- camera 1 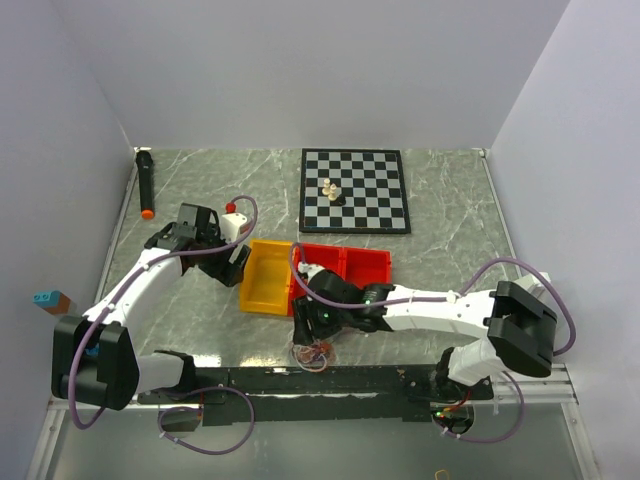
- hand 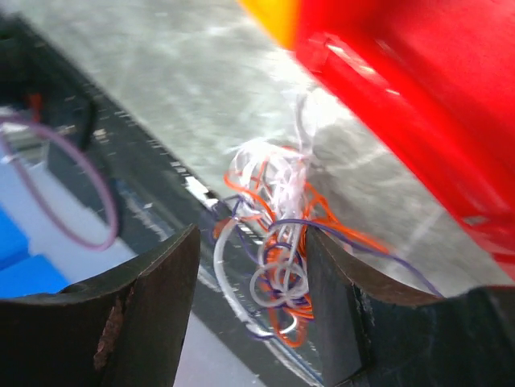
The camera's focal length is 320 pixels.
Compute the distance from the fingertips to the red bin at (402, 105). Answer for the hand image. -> 8.3 cm.
